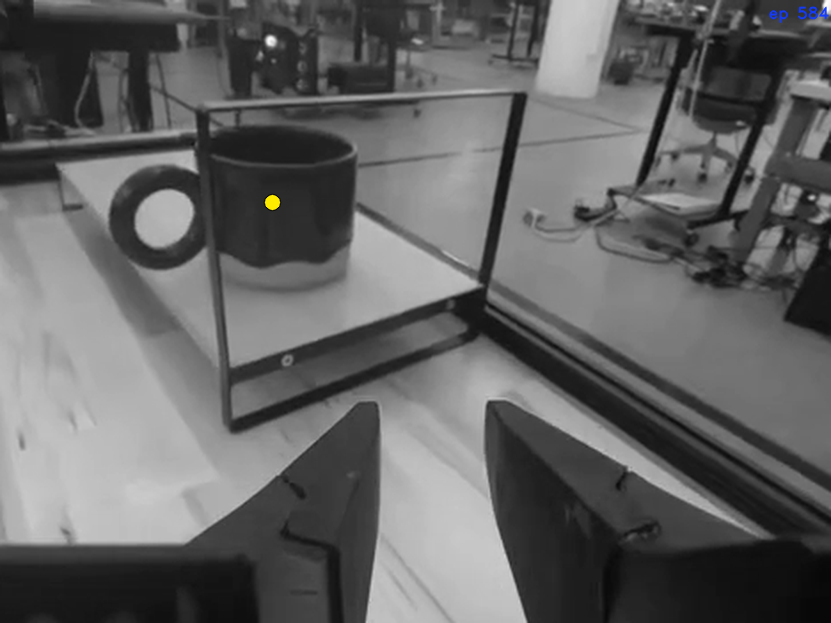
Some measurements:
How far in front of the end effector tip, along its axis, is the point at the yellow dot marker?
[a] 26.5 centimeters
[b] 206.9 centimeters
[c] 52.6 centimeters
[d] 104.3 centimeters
[a] 26.5 centimeters
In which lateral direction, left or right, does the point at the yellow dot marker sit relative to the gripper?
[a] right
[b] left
[b] left
